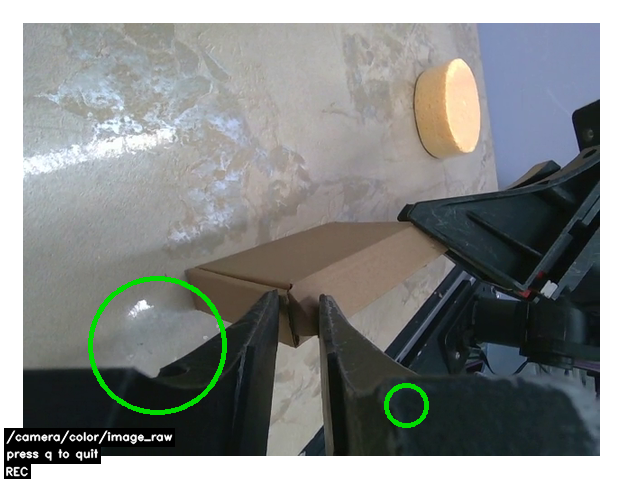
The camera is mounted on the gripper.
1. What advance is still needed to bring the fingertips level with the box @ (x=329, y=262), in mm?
25
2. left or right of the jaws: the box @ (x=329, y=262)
right
